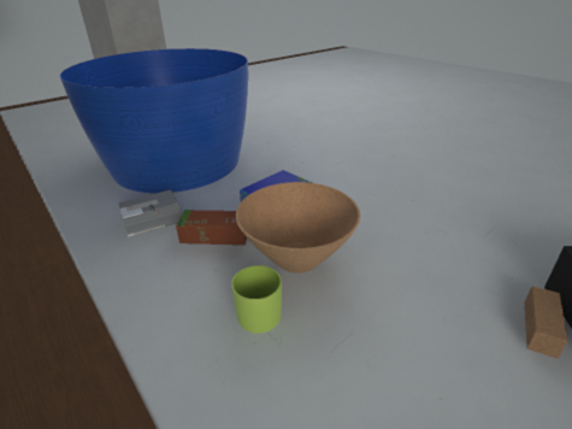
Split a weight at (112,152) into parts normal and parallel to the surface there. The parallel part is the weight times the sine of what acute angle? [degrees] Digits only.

78

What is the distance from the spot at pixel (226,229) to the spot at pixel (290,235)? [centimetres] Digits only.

7

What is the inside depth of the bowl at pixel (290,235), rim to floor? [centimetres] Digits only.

5

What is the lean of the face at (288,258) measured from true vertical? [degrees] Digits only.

31

